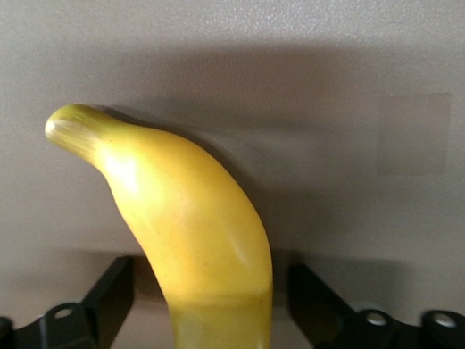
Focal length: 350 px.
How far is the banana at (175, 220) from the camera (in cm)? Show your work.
True size: about 3.6 cm
Endpoints: (139, 243), (237, 184)
Size in the image = sqrt((237 - 139)^2 + (243 - 184)^2) = 114 px
Depth = focal length * true size / size in the image = 350 * 3.6 / 114 = 11.1 cm
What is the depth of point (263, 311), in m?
0.11
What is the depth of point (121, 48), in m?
0.12
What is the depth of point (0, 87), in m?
0.13
